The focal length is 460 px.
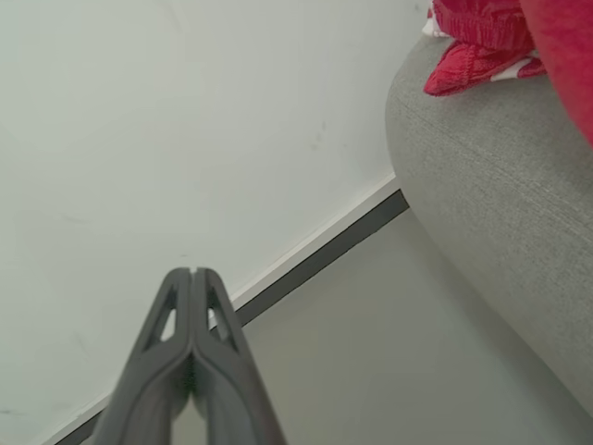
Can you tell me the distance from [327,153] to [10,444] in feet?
3.027

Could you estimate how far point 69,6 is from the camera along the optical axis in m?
0.521

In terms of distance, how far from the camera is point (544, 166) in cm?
26.4

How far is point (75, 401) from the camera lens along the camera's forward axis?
2.786 feet

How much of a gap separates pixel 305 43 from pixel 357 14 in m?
0.073

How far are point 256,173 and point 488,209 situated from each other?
0.437 m

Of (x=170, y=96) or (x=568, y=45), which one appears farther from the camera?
(x=170, y=96)

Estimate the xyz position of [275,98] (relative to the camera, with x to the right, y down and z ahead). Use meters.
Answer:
(-0.032, -0.172, 0.648)

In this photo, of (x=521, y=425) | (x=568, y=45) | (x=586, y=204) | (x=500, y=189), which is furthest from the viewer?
(x=521, y=425)

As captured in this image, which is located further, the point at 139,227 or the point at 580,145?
the point at 139,227

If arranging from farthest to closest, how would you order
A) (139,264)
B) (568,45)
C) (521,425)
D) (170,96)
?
(139,264) > (170,96) > (521,425) > (568,45)

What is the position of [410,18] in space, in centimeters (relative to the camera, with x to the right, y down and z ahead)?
(14.3, -26.5, 64.3)

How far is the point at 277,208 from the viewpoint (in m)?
0.738

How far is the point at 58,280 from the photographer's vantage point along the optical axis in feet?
2.302

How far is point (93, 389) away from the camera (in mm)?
844

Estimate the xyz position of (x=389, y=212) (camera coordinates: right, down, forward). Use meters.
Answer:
(0.147, -0.015, 0.789)

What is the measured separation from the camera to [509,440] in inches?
19.51

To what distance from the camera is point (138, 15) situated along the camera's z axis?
54.8 centimetres

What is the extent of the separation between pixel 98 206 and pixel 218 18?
0.320 m

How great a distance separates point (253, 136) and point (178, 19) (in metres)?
0.186

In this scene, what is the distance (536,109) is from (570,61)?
0.267 ft

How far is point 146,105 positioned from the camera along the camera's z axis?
60.3 cm
